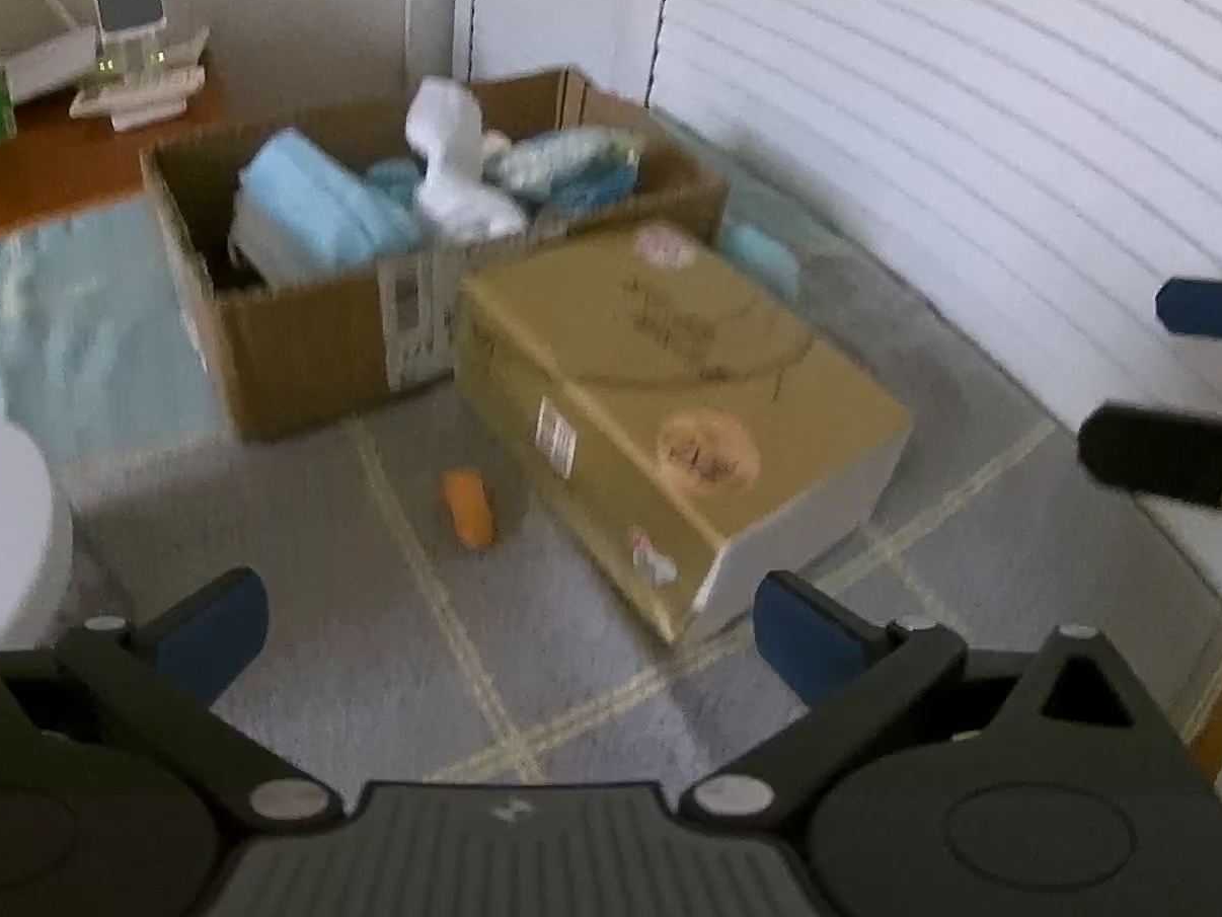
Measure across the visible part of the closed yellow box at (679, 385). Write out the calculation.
Physical span ≈ 10.8 cm
Endpoints: (541, 500), (781, 302)
Apparent span = √((781 - 541)² + (500 - 302)²) = 311 px
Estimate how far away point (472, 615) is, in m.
0.228
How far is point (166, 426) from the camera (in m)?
0.276
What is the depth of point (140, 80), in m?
0.638
